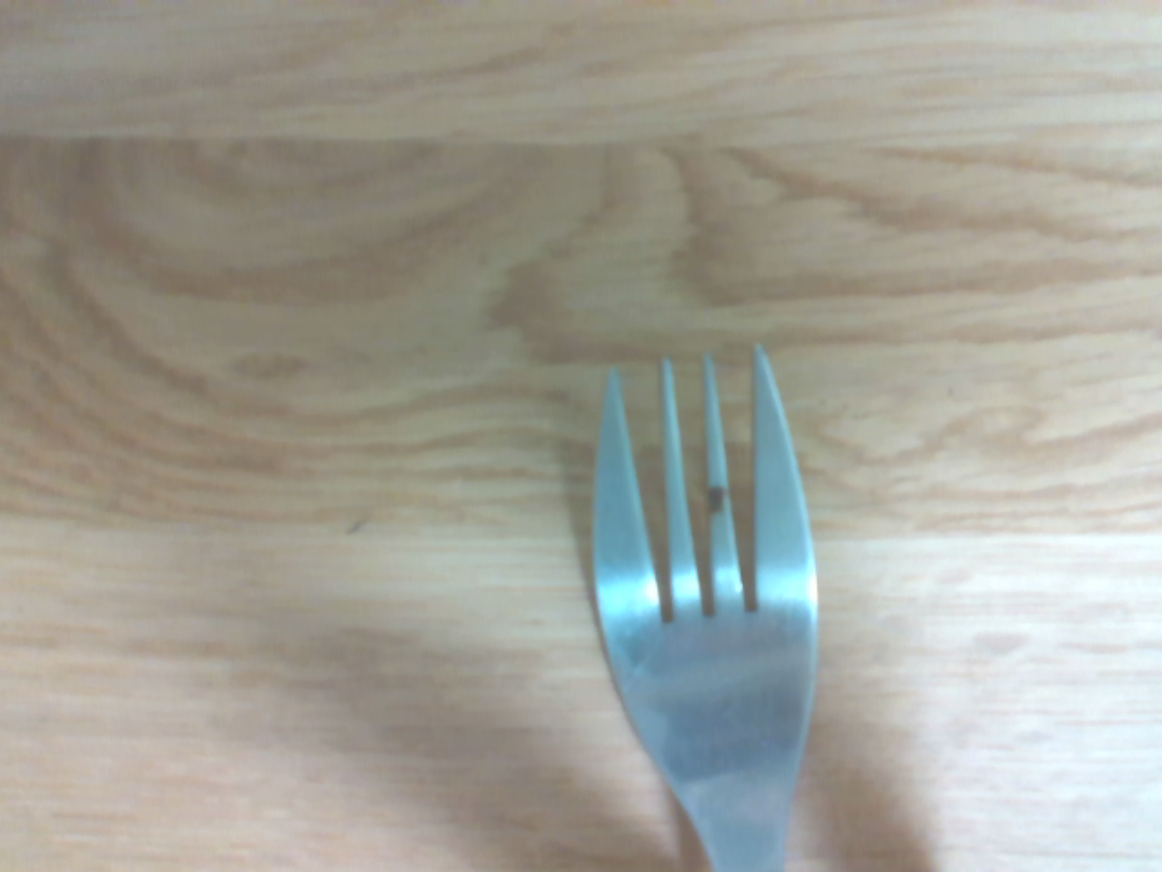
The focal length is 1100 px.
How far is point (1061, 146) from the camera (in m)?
0.144
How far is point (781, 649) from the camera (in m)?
0.143
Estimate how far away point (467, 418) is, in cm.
14.5
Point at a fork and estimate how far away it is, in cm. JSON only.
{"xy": [716, 682], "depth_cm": 14.2}
